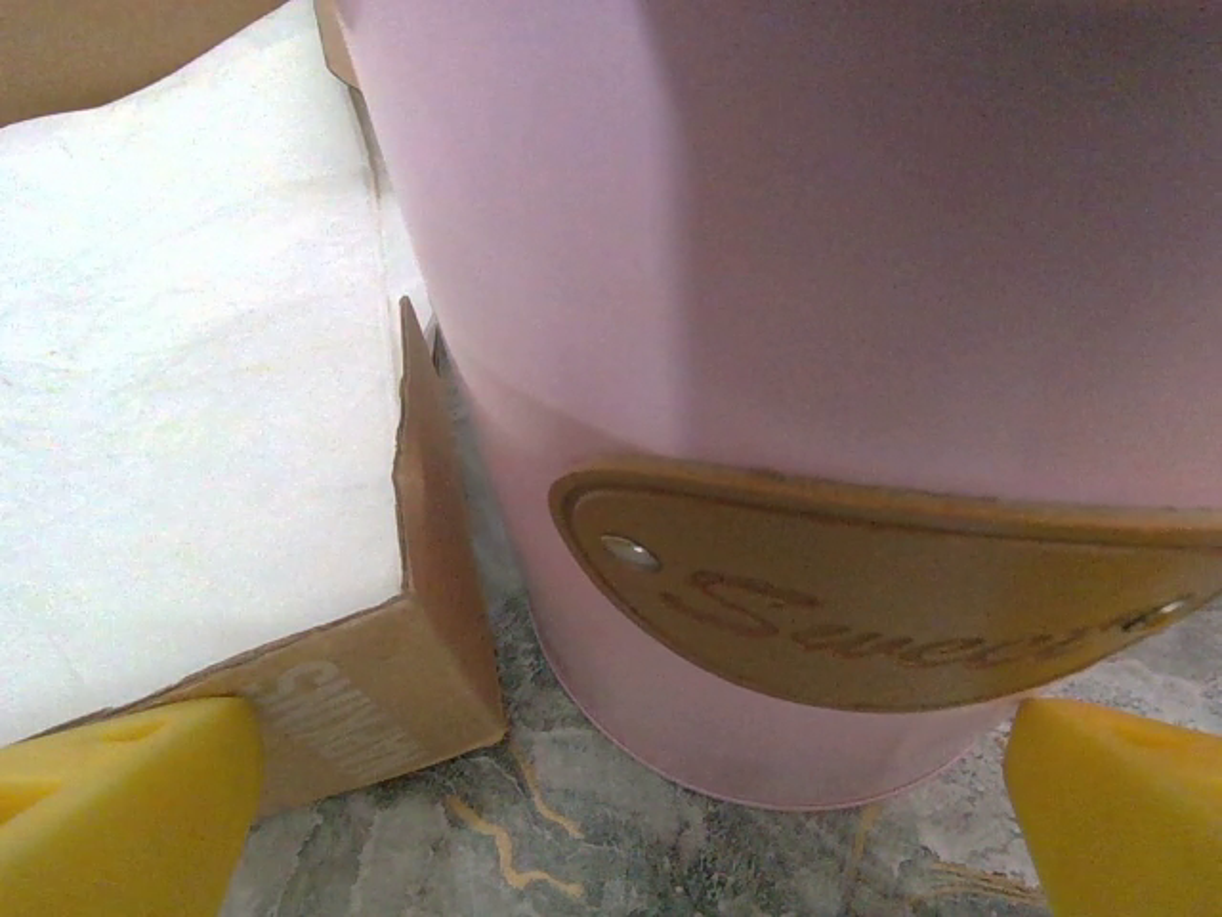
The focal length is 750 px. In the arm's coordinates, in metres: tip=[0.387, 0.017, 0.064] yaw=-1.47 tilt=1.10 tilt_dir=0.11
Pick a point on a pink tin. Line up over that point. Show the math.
Pink tin: pixel (821, 383)
Spot straight below the gripper: (630, 741)
Error right in the image ~ 0.015 m
Error up in the image ~ 0.006 m
Image right, in the arm's axes = (cos(yaw), sin(yaw)) = (cos(-1.47), sin(-1.47)) = (0.101, -0.995)
Image up, in the arm's axes = (-sin(yaw), cos(yaw)) = (0.995, 0.101)
Move = error right * image right + error up * image up = 0.015 * (0.101, -0.995) + 0.006 * (0.995, 0.101) = (0.007, -0.014) m
New position = tip + move = (0.387, 0.017) + (0.007, -0.014) = (0.394, 0.003) m
Length of the move = sqrt(0.007**2 + (-0.014)**2) = 0.016 m
Already lined up (within 0.02 m)? 0.016 < 0.02, so yes
